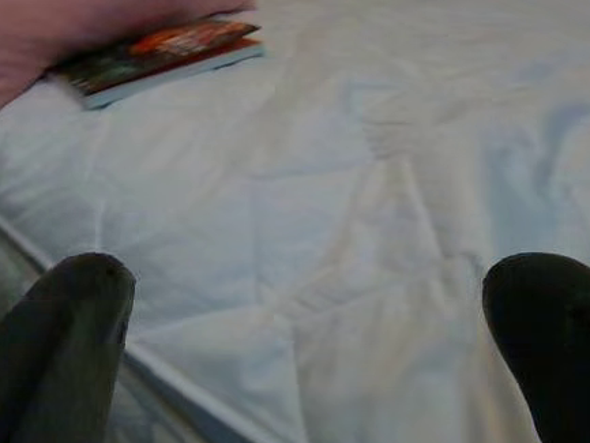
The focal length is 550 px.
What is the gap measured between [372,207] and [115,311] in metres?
0.263

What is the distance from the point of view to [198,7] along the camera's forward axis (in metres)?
0.683

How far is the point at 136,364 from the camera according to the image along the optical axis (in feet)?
1.071

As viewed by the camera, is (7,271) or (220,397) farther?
(7,271)

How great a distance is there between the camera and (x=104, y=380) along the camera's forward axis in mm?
86

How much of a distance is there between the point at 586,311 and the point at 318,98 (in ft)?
1.370

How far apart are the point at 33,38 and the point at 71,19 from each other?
0.045m

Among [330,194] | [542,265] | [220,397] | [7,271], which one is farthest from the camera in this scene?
[7,271]

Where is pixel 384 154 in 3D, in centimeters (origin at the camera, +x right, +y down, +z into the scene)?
(6.2, -4.6, 39.0)

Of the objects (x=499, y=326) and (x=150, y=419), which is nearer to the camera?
(x=499, y=326)

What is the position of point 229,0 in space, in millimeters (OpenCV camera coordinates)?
(-85, -285, 718)

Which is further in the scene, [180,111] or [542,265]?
[180,111]

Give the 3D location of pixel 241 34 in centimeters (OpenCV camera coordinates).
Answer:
(-5.7, -19.8, 59.1)

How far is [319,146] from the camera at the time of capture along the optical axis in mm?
410

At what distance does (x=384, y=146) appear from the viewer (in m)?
0.399

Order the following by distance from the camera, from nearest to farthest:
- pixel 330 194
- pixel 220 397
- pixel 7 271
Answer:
pixel 220 397 → pixel 330 194 → pixel 7 271

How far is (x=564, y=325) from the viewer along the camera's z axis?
0.267ft

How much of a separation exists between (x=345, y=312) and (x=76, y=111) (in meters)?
0.349

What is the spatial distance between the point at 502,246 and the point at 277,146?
0.604ft

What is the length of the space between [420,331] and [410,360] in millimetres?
15

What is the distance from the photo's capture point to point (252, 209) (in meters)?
0.362

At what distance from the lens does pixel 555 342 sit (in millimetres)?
84

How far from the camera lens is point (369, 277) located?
300 millimetres
